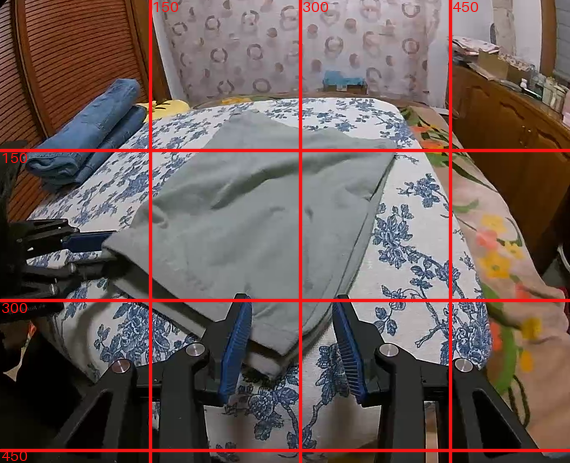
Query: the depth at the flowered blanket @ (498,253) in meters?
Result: 0.448 metres
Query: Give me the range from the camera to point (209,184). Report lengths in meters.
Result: 0.231 metres
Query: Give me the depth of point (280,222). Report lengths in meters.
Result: 0.200 metres
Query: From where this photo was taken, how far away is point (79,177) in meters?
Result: 0.332 metres
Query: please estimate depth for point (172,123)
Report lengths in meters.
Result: 0.452 metres
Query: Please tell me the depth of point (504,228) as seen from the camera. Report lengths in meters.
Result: 0.495 metres
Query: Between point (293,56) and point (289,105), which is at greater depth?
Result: Point (293,56)
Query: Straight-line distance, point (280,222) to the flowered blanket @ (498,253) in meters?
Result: 0.556 metres
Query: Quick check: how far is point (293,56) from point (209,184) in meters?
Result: 2.005 metres
